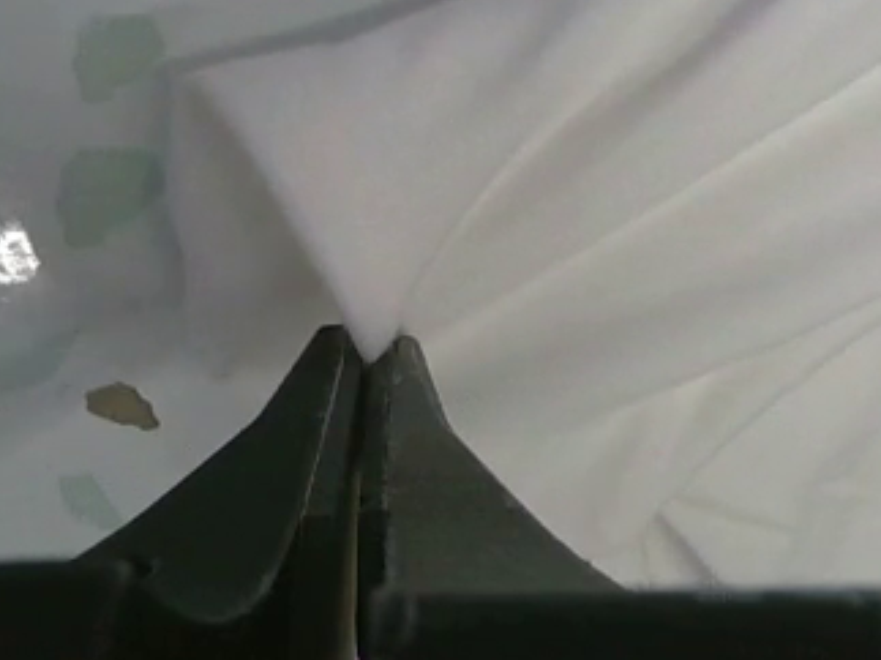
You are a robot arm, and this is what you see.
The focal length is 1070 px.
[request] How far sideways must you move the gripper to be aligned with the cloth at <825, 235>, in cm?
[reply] Right by 7.8 cm.
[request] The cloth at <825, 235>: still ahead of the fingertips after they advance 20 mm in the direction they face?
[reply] Yep.
